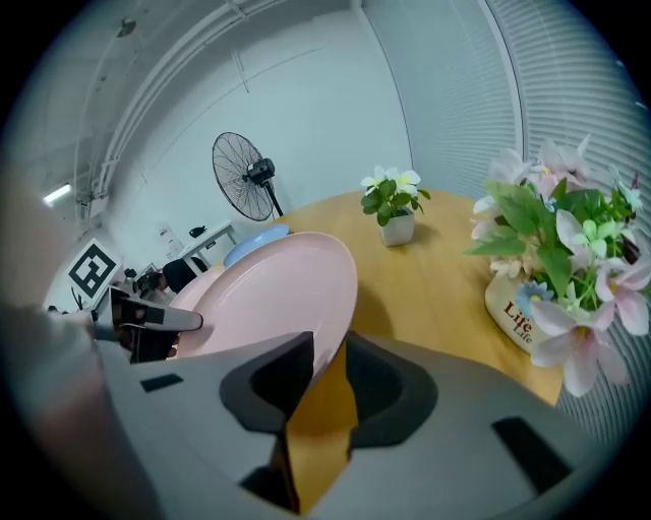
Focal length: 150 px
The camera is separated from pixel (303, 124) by 123.1 cm.
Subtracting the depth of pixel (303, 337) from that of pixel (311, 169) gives 140.8 cm.
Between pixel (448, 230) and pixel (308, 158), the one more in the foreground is pixel (448, 230).
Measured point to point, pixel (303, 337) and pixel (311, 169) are 173.5 cm apart.
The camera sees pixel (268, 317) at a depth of 16.1 cm.
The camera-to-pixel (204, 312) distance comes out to 18.3 cm.
